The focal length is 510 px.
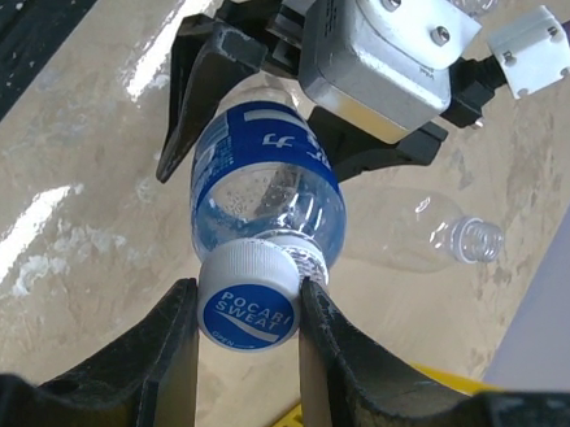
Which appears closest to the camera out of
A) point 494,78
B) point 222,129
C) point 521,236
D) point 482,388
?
point 494,78

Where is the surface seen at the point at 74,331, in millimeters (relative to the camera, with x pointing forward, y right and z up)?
(395, -168, -94)

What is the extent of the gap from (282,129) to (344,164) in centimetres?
6.2

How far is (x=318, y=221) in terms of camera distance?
184mm

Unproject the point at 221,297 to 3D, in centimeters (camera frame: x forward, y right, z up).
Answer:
(13.4, -1.7, -2.2)

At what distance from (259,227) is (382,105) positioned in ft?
0.194

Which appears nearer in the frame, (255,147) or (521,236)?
(255,147)

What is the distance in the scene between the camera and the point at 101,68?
384mm

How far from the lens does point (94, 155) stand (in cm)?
38.9

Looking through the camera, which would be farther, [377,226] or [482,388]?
[482,388]

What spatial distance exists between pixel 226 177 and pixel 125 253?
0.256m

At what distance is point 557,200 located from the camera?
2.653 ft

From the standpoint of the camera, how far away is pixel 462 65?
169 millimetres

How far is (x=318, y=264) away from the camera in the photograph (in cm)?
16.9

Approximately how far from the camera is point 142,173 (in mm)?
413

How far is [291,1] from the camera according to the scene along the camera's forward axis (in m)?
0.194

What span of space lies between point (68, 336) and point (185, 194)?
150mm

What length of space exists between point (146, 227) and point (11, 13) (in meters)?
0.184

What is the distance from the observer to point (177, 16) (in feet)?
1.359

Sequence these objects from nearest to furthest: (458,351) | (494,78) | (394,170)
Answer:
(494,78) → (394,170) → (458,351)

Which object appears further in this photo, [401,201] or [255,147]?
[401,201]

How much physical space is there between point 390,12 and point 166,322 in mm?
105

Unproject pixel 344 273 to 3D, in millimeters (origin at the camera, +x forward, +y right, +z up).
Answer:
(562, 64, -65)
